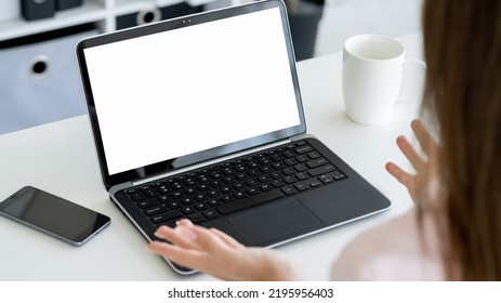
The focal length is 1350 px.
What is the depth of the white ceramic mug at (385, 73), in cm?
190.3
